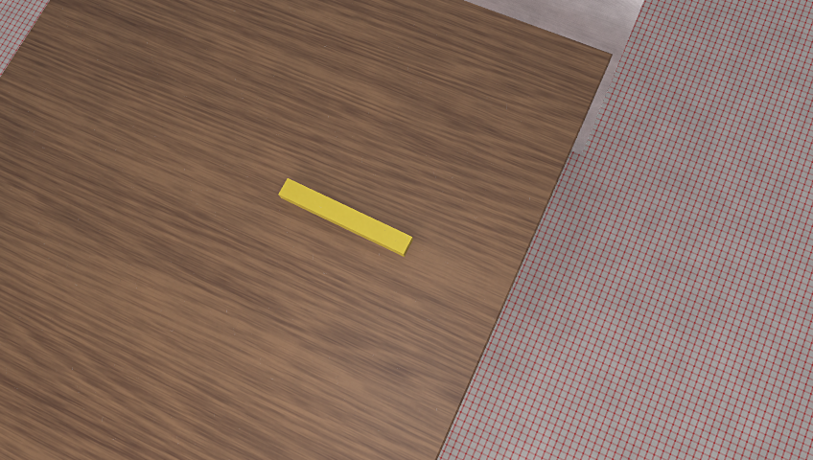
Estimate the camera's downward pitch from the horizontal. approximately 73°
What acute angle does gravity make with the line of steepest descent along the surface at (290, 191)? approximately 90°
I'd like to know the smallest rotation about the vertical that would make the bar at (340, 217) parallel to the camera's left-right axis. approximately 27°
